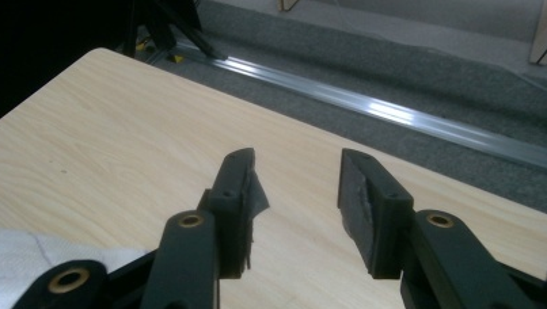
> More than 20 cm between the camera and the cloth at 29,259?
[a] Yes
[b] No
[a] Yes
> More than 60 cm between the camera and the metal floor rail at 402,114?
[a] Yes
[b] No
[a] Yes
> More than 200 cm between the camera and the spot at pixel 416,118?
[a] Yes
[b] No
[b] No
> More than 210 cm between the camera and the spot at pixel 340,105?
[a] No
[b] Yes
[a] No
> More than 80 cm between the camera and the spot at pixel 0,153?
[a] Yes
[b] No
[b] No
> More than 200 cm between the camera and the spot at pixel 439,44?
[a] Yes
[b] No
[b] No
